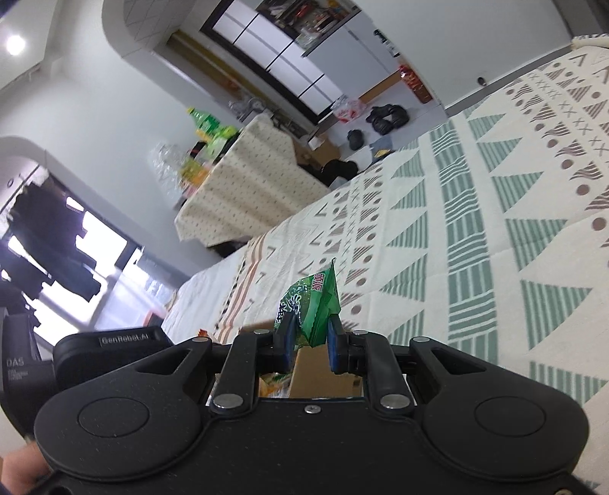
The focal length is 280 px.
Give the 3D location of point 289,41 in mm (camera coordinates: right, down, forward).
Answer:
(-244, -2212, 2416)

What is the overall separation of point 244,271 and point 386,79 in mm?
2243

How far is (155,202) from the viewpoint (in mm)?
1618

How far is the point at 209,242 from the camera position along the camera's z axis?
0.982 metres

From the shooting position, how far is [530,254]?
0.216m

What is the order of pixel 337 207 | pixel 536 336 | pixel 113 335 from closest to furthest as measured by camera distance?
pixel 113 335
pixel 536 336
pixel 337 207

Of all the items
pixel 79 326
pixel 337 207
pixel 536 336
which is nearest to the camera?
pixel 536 336

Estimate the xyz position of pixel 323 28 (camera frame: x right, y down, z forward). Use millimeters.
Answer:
(99, -2008, 2001)

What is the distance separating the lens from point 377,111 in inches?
70.94

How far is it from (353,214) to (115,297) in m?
2.730

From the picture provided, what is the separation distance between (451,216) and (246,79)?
329.6cm

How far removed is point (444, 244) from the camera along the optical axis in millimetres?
321

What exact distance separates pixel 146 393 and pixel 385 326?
11.73 inches

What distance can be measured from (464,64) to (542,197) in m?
1.255

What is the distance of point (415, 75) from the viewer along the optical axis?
1391mm

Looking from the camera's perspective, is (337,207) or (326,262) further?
(337,207)

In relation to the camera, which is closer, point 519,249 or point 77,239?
point 519,249

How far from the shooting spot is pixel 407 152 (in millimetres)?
503

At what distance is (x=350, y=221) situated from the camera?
1.772 feet

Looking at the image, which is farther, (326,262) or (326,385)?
(326,262)

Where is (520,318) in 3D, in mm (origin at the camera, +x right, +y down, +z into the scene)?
(181, 60, 194)

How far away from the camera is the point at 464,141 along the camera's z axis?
15.27 inches

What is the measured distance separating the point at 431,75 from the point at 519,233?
1.302 meters
